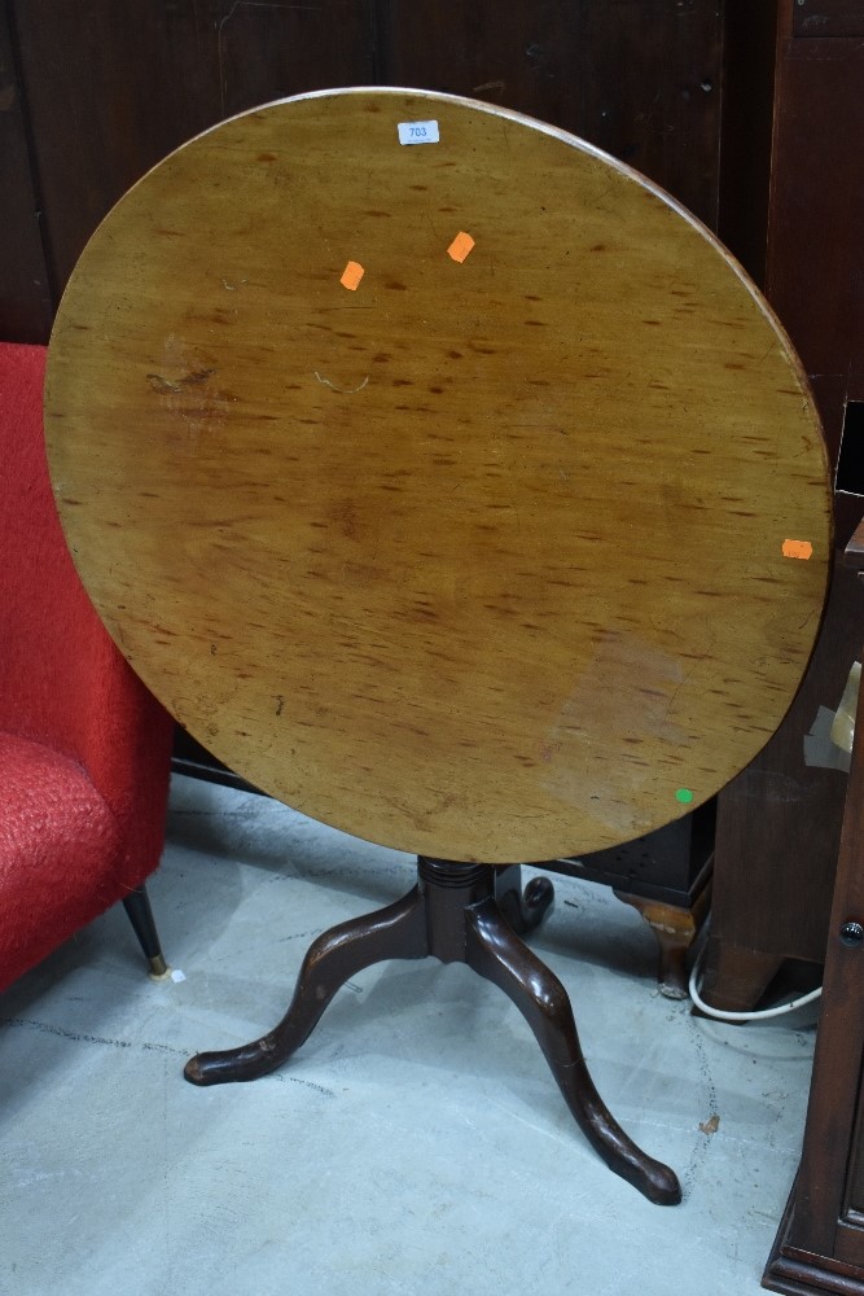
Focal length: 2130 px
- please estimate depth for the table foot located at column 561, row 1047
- roughly 7.7 ft
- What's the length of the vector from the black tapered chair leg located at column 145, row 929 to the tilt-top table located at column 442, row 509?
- roughly 2.7 ft
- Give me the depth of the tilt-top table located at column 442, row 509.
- roughly 6.8 ft
